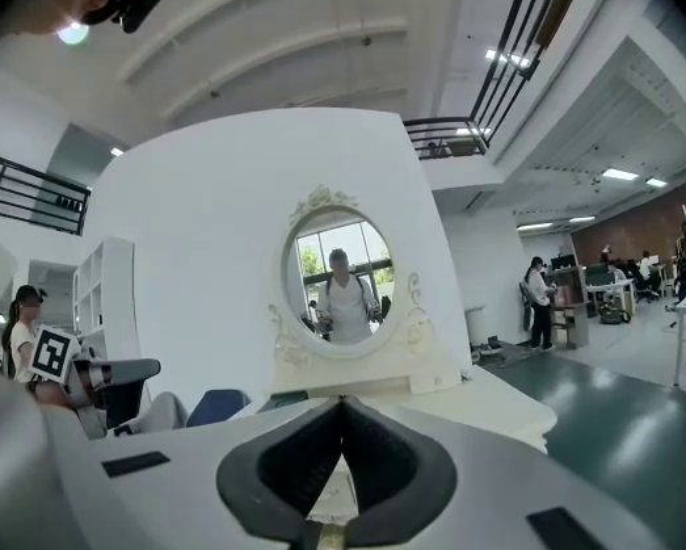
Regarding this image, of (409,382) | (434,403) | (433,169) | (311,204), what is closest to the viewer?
(434,403)

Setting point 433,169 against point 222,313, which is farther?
point 433,169

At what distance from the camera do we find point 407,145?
85.9cm

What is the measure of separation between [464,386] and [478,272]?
3530 mm

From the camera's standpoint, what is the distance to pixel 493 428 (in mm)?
293

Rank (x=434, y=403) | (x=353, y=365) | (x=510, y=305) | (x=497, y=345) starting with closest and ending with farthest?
(x=434, y=403) < (x=353, y=365) < (x=497, y=345) < (x=510, y=305)

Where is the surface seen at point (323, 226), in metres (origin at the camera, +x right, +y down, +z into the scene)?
(-0.085, -0.212, 0.853)

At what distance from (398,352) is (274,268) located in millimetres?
612

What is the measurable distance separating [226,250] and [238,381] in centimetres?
63.9

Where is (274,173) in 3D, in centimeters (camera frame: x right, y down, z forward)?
(-33.1, -50.2, 90.3)

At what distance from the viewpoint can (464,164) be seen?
7.670 ft

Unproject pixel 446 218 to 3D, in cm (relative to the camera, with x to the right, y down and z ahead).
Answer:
(198.2, -111.8, 353.6)

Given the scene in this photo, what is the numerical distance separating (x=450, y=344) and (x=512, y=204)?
448.8 centimetres

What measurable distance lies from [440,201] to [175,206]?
10.594ft

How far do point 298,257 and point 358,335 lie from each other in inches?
16.42

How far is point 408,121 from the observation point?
267.2cm

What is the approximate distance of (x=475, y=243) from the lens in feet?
11.147

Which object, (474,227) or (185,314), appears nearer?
(185,314)

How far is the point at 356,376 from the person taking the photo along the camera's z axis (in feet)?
2.323

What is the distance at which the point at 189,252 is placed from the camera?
3.010 feet

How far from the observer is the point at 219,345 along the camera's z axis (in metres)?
0.827

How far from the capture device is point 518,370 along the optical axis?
5.975 ft

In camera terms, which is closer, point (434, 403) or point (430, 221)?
point (434, 403)
